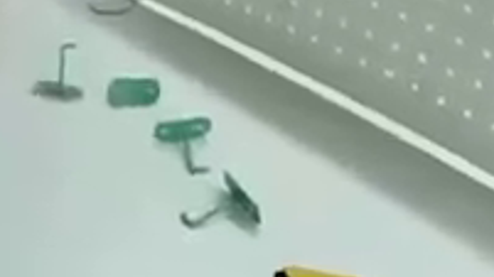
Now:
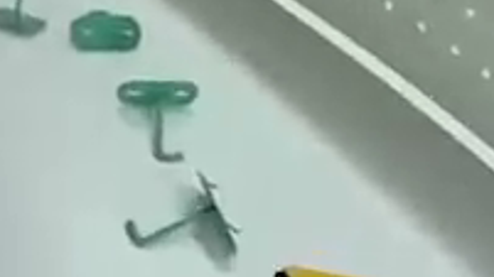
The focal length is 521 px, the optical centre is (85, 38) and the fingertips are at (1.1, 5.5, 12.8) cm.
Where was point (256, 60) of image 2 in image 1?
[250, 102]
